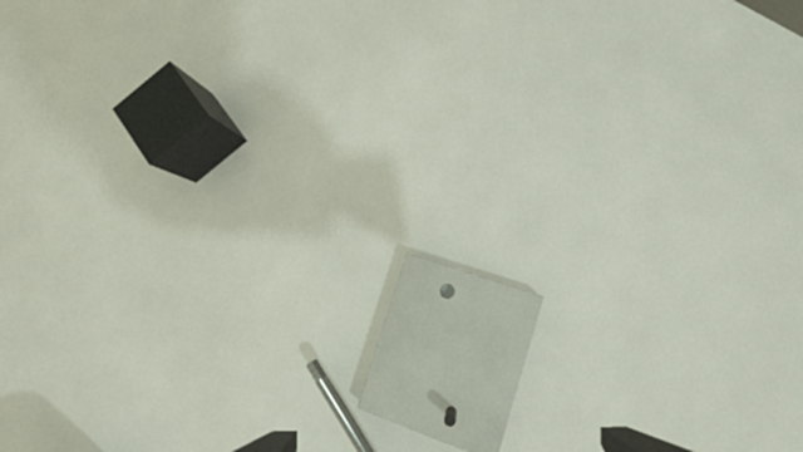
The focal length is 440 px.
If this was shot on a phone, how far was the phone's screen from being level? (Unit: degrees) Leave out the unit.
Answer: 12
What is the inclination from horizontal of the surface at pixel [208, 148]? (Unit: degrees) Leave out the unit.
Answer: 90
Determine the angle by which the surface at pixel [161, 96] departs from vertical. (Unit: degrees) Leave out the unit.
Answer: 90
